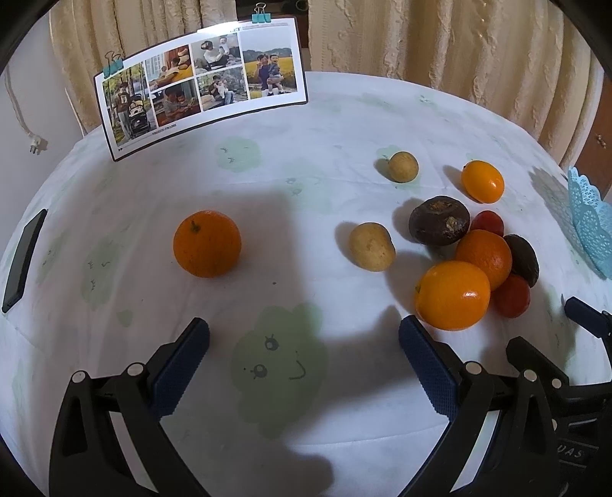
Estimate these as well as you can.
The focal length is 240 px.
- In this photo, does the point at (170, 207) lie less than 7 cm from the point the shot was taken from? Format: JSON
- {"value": false}
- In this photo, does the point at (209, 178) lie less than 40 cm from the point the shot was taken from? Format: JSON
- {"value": true}
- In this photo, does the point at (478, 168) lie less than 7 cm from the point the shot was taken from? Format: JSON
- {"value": false}
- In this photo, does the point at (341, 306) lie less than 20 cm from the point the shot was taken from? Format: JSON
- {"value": true}
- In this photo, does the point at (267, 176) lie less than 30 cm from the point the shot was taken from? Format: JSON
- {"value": true}
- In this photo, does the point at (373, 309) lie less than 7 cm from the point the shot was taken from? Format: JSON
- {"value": false}
